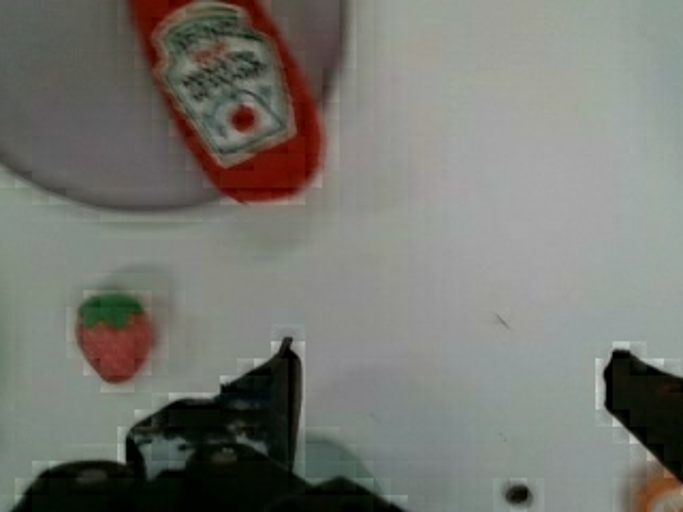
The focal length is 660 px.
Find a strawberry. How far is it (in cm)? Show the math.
Location: (114, 336)
Edges: (115, 293), (115, 382)
Size in pixels = 382 − 293 = 89 px
Actual size ≈ 5.2 cm
Distance from the camera = focal length × actual size / size in pixels = 660 × 5.2 / 89 = 38.6 cm
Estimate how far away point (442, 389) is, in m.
0.37
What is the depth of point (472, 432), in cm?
36.9
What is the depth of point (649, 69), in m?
0.40
